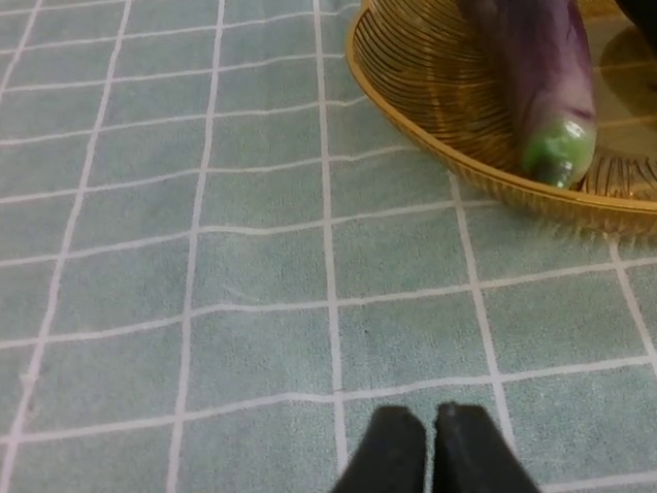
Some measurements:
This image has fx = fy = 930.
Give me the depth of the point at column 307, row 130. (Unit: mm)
379
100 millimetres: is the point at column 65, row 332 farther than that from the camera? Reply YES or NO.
YES
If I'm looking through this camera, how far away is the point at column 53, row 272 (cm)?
33.2
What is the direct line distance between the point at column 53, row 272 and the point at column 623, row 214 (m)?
0.193
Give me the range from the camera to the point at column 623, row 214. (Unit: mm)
271
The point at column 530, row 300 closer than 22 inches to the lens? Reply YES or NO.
YES
